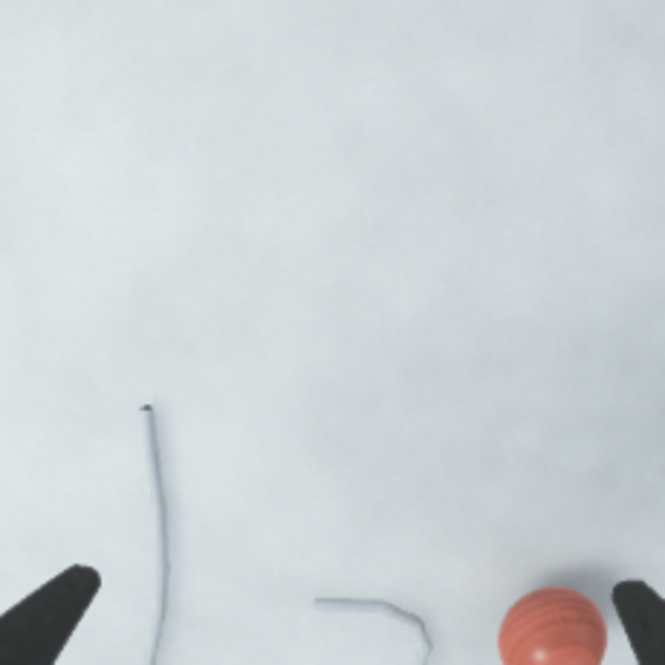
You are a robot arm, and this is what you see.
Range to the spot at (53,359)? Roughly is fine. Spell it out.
nineteen centimetres
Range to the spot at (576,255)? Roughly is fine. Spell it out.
seventeen centimetres
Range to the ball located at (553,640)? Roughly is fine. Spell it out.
seventeen centimetres
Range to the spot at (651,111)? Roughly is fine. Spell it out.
sixteen centimetres
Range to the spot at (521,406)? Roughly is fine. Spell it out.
eighteen centimetres
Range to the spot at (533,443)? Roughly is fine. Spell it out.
nineteen centimetres
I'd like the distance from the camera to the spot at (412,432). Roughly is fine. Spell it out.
nineteen centimetres
